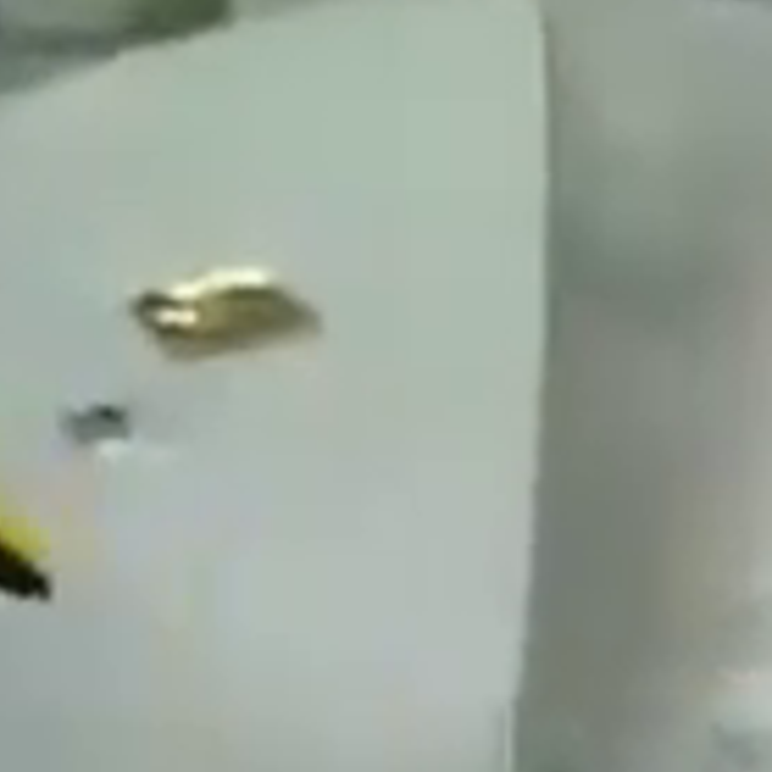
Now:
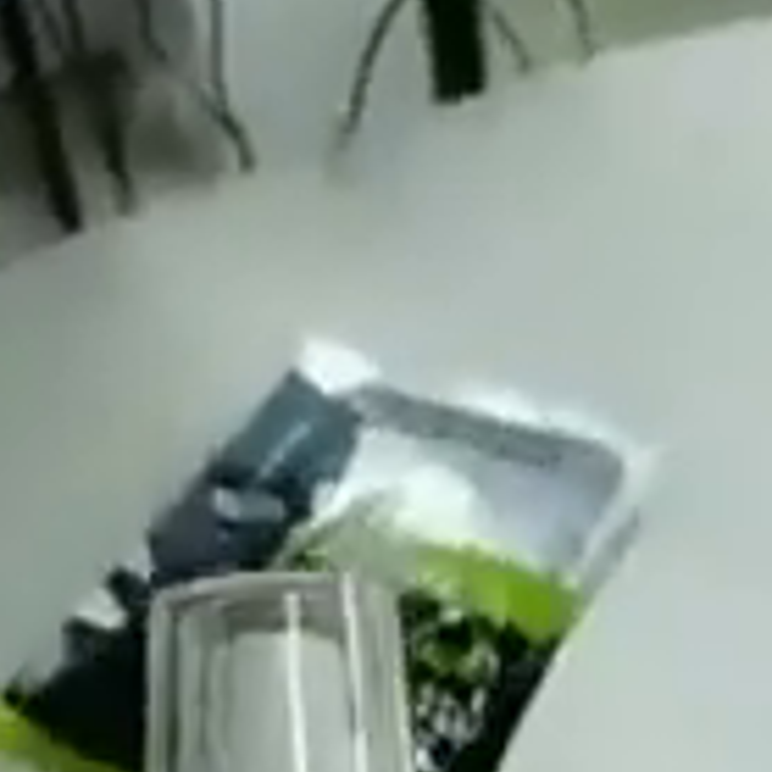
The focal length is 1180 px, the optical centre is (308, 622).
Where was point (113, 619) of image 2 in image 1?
out of view
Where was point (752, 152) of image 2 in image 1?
[60, 144]
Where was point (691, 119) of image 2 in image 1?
[24, 132]
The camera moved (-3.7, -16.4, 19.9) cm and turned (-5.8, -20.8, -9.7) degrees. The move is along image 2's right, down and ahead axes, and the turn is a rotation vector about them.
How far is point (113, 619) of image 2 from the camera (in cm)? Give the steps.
In image 1: out of view, so can't triangulate
Depth by eye ≈ 28.8 cm
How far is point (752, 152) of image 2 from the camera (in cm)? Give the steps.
In image 1: (60, 144)
Lens distortion: too large to triangulate
Depth by eye ≈ 42.8 cm
